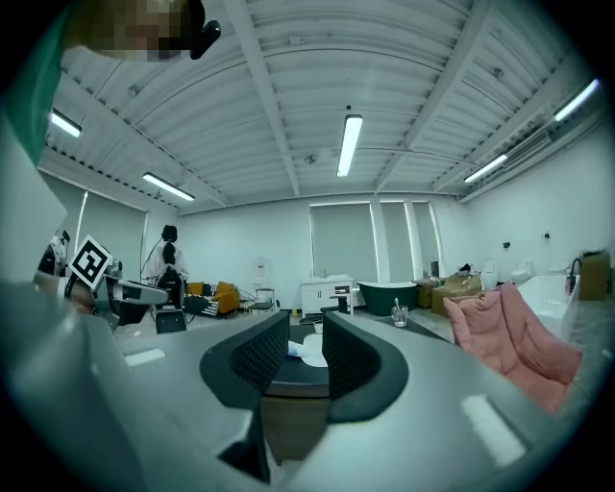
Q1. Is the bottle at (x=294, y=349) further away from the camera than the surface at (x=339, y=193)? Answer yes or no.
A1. No

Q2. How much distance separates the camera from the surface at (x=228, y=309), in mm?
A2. 2722 mm

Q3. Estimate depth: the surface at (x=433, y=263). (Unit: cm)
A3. 300.9 cm

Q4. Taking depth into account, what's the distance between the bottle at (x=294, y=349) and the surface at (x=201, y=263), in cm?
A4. 404.7 cm

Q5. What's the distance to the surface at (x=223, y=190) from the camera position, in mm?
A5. 3109 mm

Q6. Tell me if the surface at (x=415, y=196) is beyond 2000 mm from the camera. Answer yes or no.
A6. Yes

